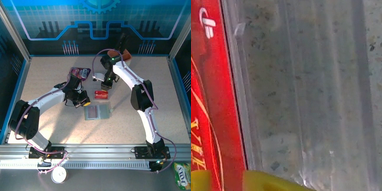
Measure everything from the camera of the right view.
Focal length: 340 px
**Who is nearer to the camera, the surface at column 191, row 19 or the surface at column 262, row 0?
[1] the surface at column 191, row 19 [2] the surface at column 262, row 0**
[1]

**What depth would a depth sensor at the camera report for the surface at column 245, row 84?
[1] 66 mm [2] 109 mm [3] 179 mm [4] 295 mm**
[2]

**In this picture, how far from the camera is the surface at column 309, row 125?
[1] 253 mm [2] 69 mm [3] 164 mm [4] 107 mm**
[3]

**Say the depth of the surface at column 275, row 71.
[1] 278 mm [2] 157 mm [3] 494 mm**
[2]

**In this picture, how far from the camera is the surface at column 313, row 117?
[1] 88 mm [2] 163 mm**
[2]

**What depth does the camera see the surface at column 279, row 45 at?
[1] 253 mm [2] 153 mm**
[2]

**If I drew a straight line from the surface at column 313, row 117 to the surface at column 275, row 71, how long would it be?
[1] 13 mm [2] 28 mm**
[2]

